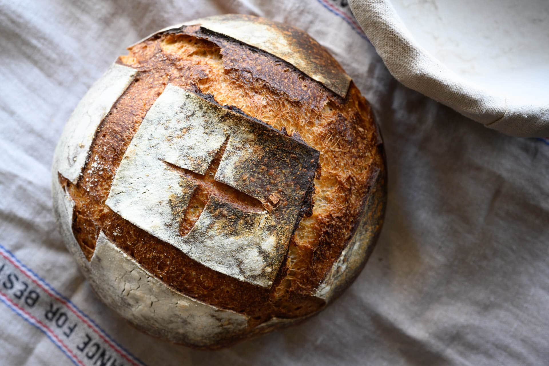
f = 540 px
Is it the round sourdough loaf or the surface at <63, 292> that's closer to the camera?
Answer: The round sourdough loaf
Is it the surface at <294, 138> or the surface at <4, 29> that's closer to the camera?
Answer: The surface at <294, 138>
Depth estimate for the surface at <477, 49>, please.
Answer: About 46.0 cm
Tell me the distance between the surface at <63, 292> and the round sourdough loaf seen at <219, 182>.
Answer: About 22.2 cm
